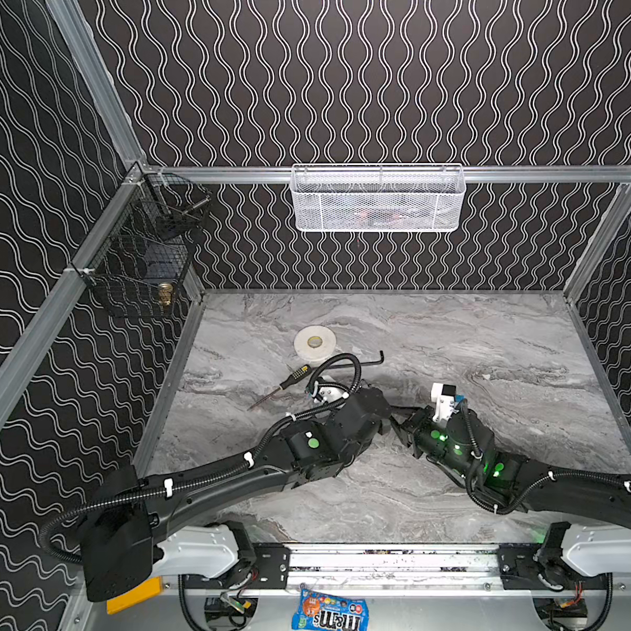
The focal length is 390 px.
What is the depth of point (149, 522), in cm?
41.1
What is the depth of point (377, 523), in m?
0.81
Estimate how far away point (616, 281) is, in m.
1.05
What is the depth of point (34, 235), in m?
0.65
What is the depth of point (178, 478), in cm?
45.5
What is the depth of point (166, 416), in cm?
95.9
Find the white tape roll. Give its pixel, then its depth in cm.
(312, 343), 109.2 cm
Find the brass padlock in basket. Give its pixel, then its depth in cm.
(164, 287), 82.6 cm
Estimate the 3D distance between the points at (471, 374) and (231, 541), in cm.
68.3
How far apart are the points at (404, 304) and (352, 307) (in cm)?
16.1
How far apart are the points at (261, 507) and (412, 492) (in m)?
0.32
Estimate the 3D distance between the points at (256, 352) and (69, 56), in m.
0.72
